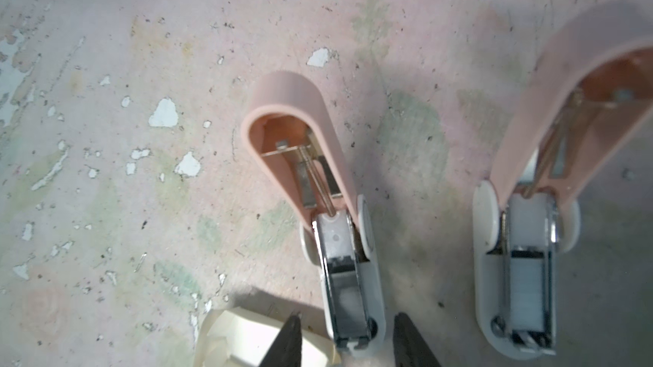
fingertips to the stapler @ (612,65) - 103 mm
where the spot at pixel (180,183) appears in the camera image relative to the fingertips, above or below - above
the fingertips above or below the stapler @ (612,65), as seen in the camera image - below
